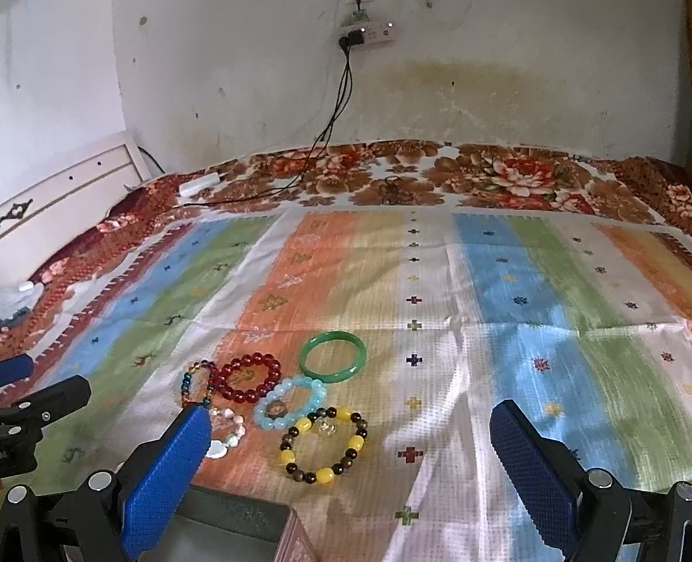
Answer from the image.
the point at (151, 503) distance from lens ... 6.3 centimetres
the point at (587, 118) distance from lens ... 82.3 centimetres
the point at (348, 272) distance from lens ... 51.6 centimetres
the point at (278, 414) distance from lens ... 30.3 centimetres
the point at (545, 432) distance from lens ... 24.9 centimetres
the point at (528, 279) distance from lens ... 45.8 centimetres
